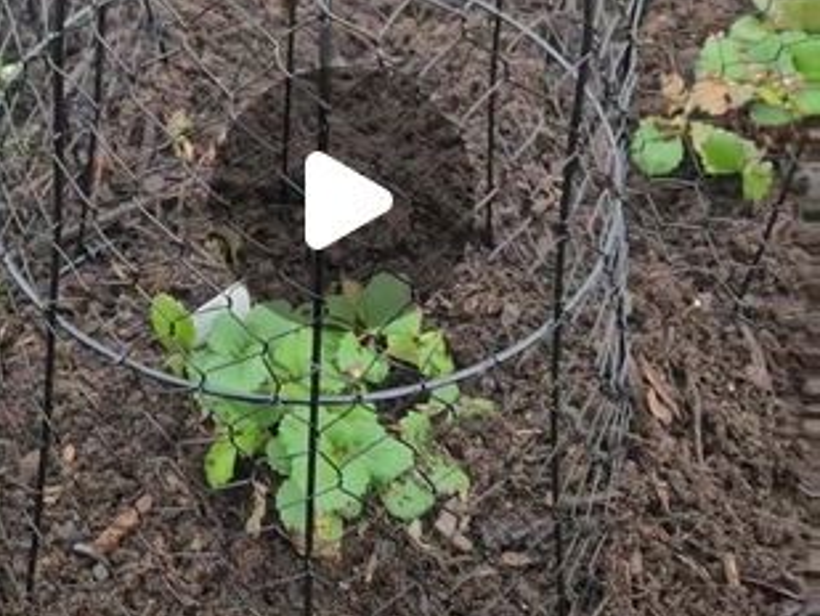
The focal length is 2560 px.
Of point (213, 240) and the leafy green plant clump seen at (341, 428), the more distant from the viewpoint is point (213, 240).
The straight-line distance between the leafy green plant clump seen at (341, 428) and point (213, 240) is 15.9cm.
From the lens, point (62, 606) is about 91.2cm away.
